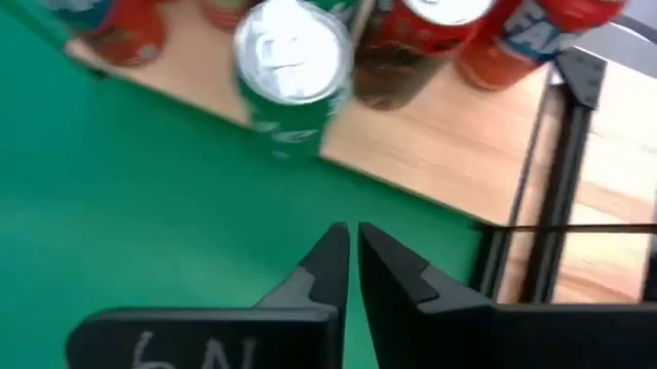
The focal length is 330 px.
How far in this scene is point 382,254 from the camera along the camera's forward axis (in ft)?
0.262

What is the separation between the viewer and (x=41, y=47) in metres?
0.308

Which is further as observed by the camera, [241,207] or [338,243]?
[241,207]

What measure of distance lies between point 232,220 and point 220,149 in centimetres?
6.9

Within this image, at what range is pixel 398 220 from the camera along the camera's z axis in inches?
12.95

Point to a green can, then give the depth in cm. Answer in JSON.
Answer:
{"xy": [295, 56], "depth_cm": 16.2}

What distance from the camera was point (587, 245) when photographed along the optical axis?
13.48 inches

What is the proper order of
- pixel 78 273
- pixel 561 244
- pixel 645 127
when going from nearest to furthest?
1. pixel 78 273
2. pixel 561 244
3. pixel 645 127

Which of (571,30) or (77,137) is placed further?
(77,137)

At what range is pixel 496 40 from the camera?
9.78 inches

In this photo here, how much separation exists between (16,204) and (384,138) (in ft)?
1.068

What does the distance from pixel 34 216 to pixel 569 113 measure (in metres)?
0.537

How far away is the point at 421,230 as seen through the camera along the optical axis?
1.084ft

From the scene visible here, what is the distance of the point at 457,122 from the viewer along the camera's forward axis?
0.303m

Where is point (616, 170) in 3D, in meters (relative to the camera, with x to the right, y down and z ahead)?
(0.323, -0.015, 0.368)

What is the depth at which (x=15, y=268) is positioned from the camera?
0.922ft

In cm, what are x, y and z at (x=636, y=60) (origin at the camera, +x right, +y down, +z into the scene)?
(37.6, -14.9, 40.0)

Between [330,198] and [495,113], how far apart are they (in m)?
0.174
